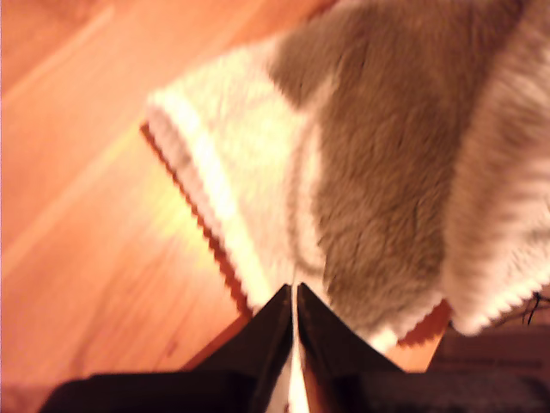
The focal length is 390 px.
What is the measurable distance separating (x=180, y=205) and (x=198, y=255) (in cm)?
2.4

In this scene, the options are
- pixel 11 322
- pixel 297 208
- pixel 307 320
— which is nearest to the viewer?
pixel 307 320

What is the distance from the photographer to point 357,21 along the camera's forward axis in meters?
0.216

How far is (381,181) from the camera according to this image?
20.1 cm

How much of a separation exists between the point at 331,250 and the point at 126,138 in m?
0.108

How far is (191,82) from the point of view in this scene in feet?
0.594

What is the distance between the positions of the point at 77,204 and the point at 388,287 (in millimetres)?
145

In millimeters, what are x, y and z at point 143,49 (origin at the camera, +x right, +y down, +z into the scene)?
(-66, -78, 184)

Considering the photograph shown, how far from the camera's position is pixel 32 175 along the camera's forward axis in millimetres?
161

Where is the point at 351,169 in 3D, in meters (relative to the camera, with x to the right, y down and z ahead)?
(0.035, -0.023, 0.200)

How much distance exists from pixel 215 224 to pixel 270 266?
0.103 feet

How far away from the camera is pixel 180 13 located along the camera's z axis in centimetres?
19.4

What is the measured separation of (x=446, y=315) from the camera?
0.202m

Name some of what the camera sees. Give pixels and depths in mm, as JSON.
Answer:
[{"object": "tea towel", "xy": [378, 172], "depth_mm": 202}]

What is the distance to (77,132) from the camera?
0.554 feet

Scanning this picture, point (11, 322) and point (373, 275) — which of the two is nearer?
point (11, 322)

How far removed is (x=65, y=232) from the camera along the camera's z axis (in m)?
0.160

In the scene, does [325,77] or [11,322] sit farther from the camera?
[325,77]
